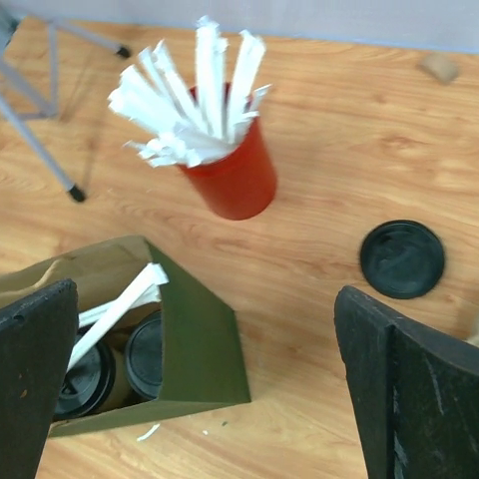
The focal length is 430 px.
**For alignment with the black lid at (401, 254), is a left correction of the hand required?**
No.

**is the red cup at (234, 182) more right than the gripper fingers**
Yes.

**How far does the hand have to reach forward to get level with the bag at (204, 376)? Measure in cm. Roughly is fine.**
5 cm.

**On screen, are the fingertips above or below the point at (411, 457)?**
Above.

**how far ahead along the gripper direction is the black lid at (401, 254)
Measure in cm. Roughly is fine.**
22 cm.

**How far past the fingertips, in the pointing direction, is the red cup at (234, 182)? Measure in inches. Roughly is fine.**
11 in.

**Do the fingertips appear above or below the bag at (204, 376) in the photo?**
Above.

